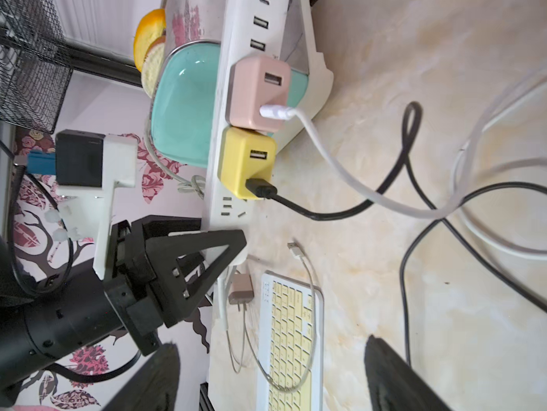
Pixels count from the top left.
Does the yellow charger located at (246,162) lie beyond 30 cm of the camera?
Nope
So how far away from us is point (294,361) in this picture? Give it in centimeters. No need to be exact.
About 35 cm from the camera.
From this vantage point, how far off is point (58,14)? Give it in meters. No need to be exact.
About 0.49 m.
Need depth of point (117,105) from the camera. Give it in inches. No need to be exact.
I'd say 24 in.
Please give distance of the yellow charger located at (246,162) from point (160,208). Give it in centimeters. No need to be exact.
That's roughly 57 cm.
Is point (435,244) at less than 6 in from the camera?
Nope
